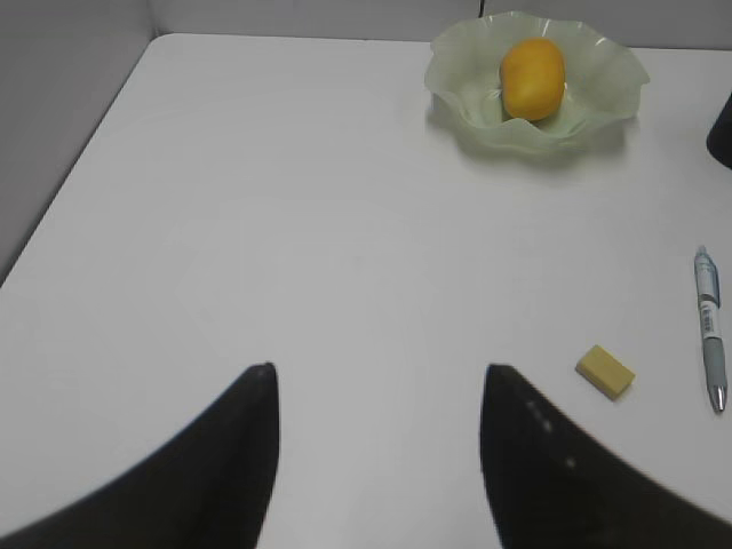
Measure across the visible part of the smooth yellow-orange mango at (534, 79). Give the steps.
Real span ~ 6.0 cm
Edge pixels: (501, 79), (564, 79)
Apparent span = 564 - 501 = 63 px
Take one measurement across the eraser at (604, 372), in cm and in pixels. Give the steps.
Real span ~ 2.2 cm
Edge pixels: (595, 384), (615, 359)
Apparent span = sqrt((615 - 595)**2 + (384 - 359)**2) = 32 px
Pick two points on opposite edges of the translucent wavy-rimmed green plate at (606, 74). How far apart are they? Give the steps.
Real span ~ 19.6 cm
Edge pixels: (428, 66), (638, 101)
Apparent span = sqrt((638 - 428)**2 + (101 - 66)**2) = 213 px
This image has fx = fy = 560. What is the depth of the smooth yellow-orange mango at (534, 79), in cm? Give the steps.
Distance = focal length * real span / apparent span = 560 * 6.0 / 63 = 53.3 cm
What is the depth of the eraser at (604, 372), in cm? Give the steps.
Distance = focal length * real span / apparent span = 560 * 2.2 / 32 = 38.5 cm
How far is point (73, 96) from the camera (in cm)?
53.2
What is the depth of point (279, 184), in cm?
52.0
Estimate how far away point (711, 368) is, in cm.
38.6
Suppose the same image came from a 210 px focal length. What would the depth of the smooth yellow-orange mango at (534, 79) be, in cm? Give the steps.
Distance = focal length * real span / apparent span = 210 * 6.0 / 63 = 20.0 cm
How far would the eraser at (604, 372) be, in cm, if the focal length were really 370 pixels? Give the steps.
Distance = focal length * real span / apparent span = 370 * 2.2 / 32 = 25.4 cm
